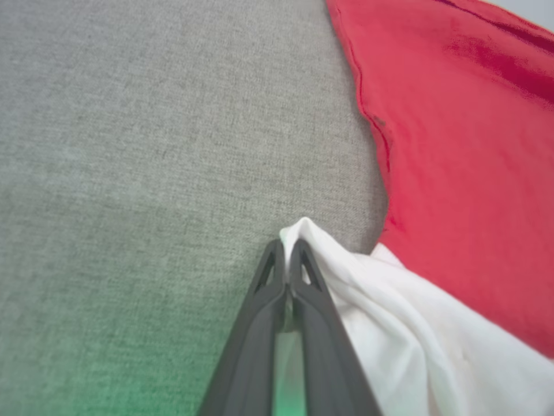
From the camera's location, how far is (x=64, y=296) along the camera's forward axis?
0.293 feet

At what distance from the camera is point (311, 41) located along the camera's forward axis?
19.0 cm

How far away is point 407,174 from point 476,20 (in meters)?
0.192

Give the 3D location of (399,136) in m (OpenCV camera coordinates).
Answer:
(0.069, -0.040, 0.156)

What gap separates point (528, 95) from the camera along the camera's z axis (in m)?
0.220

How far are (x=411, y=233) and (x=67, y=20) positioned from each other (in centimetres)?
20.1

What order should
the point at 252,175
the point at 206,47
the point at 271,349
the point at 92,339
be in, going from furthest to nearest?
1. the point at 206,47
2. the point at 252,175
3. the point at 92,339
4. the point at 271,349

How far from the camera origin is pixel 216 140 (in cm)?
12.9

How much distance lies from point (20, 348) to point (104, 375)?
0.026 m

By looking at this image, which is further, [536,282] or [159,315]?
[536,282]

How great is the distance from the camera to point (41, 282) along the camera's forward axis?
90 mm

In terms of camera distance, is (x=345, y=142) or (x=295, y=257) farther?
(x=345, y=142)

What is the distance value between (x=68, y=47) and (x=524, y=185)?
0.855 ft

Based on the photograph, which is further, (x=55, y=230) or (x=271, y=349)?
(x=55, y=230)

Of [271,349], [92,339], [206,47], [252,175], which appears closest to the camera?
[271,349]

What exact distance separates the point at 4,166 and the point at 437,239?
0.176 metres

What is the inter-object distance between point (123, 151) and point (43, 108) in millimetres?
38

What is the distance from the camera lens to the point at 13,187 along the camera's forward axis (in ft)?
0.330

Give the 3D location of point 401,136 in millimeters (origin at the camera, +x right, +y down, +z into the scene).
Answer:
(71, -41, 157)

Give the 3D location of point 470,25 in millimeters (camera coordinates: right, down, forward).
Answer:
(160, -151, 223)

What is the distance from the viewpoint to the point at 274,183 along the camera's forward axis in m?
0.125

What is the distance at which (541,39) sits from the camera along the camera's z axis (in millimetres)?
231

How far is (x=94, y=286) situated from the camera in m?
0.092
